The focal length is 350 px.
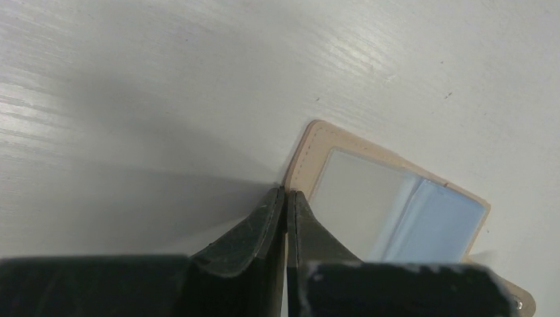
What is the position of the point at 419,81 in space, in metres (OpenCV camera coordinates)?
(0.068, -0.037, 0.164)

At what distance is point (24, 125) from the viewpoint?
0.107 meters

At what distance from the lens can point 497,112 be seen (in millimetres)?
198

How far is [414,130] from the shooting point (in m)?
0.174

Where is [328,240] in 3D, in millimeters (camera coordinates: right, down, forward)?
(13, 21, 89)

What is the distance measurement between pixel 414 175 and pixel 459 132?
0.037 metres

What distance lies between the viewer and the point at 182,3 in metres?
0.113

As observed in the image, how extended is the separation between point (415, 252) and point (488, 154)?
77mm

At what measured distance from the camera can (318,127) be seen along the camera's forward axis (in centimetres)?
14.9

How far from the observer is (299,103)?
14.2 centimetres

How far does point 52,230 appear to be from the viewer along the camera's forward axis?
0.120m

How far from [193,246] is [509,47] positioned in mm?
194

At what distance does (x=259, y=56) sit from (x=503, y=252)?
250 millimetres

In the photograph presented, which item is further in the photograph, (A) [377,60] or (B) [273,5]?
(A) [377,60]

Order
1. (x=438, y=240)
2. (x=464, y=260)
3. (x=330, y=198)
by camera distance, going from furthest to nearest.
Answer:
1. (x=464, y=260)
2. (x=438, y=240)
3. (x=330, y=198)

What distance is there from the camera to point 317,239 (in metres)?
0.089

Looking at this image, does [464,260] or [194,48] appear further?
[464,260]

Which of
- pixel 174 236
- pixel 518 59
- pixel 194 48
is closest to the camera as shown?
pixel 194 48

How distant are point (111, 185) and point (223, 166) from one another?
4.0cm

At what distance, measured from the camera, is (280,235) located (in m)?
0.111

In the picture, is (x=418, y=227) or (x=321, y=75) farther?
(x=418, y=227)

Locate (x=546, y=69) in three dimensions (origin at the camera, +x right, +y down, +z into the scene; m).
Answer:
(0.166, -0.055, 0.204)

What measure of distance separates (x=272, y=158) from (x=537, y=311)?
0.358 meters
